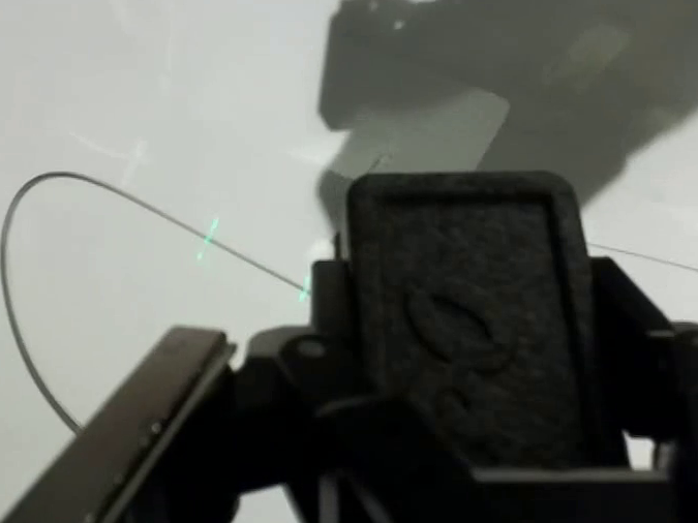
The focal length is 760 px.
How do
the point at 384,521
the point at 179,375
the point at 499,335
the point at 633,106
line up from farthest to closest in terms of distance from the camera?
the point at 633,106, the point at 499,335, the point at 179,375, the point at 384,521

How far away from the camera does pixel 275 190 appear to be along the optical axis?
0.930ft

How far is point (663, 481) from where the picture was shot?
100mm

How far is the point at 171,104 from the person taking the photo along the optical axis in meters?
0.290

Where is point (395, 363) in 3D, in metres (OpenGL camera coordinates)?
(0.008, -0.018, -0.138)

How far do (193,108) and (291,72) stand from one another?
1.71 inches

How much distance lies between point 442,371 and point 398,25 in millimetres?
226

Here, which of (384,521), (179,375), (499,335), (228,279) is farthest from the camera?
(228,279)

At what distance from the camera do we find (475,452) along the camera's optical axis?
0.132 metres

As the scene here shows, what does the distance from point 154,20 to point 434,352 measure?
22.2cm

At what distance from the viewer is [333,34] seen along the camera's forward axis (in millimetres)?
319

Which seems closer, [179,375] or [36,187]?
[179,375]

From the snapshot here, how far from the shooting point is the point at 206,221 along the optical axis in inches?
10.75

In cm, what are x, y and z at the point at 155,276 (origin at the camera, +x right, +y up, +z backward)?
(-6.7, -0.5, -26.1)

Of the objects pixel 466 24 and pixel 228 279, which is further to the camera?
pixel 466 24

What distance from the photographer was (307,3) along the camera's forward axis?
0.323 metres

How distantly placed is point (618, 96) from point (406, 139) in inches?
4.09

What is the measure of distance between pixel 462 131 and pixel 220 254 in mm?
113

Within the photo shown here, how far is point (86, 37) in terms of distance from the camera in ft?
0.969

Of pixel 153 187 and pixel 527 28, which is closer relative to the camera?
pixel 153 187

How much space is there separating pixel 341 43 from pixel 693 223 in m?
0.163

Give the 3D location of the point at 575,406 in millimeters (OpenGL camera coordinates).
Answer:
(40, -26, -138)

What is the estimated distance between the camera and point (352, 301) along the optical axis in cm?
14.1
